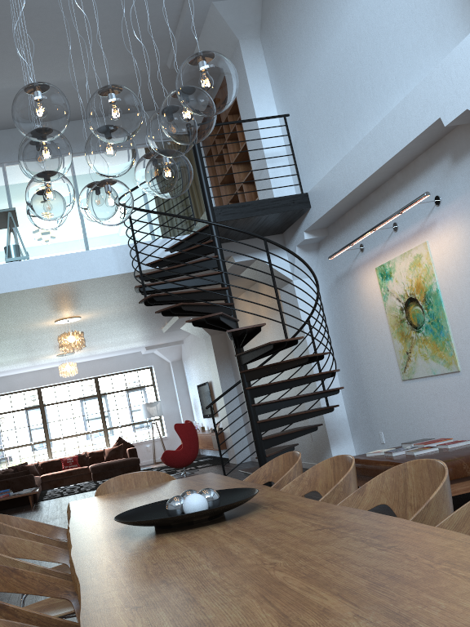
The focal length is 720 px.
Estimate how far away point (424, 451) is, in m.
6.152
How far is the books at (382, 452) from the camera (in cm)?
672.2
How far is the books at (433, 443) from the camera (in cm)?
651.0
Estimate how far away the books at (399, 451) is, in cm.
641.8
